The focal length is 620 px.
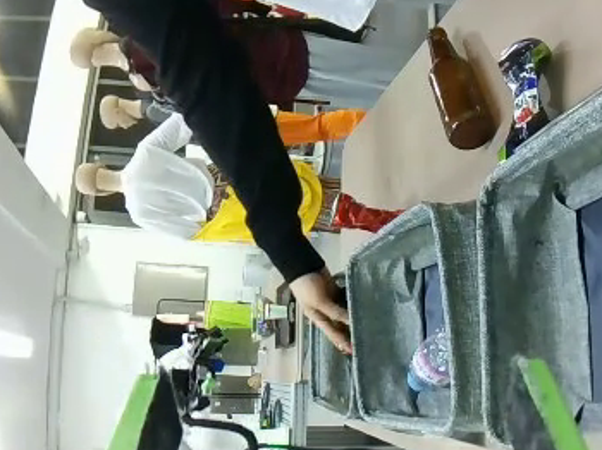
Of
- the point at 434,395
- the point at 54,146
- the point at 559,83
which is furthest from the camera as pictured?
the point at 54,146

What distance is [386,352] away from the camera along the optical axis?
0.814 m

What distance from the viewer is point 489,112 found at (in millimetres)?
660

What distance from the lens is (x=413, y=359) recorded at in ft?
2.412

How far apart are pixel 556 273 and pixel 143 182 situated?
2381 mm

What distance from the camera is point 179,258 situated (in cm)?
639.4

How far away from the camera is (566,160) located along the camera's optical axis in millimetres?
442

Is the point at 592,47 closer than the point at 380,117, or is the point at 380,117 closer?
the point at 592,47

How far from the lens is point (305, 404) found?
2.414m

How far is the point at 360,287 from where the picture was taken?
2.703 feet

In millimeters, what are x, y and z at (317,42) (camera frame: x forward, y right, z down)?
(2192, 56, -666)

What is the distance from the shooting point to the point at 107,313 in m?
6.034

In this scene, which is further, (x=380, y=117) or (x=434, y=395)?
(x=380, y=117)

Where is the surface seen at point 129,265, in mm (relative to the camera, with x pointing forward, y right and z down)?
(6232, -1766, 418)

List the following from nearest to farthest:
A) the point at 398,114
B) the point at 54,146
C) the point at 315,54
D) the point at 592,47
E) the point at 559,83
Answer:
the point at 592,47, the point at 559,83, the point at 398,114, the point at 315,54, the point at 54,146

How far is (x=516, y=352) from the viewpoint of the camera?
0.485 m

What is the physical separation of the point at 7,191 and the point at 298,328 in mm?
2921

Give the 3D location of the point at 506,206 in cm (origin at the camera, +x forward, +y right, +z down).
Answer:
(49.8, 17.1, -1.5)

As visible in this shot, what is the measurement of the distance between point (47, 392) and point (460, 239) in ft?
18.027

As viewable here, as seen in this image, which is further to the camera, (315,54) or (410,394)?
(315,54)

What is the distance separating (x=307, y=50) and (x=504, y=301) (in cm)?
182.3

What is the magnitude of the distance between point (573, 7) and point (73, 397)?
606.4 centimetres

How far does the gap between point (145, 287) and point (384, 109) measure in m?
5.465
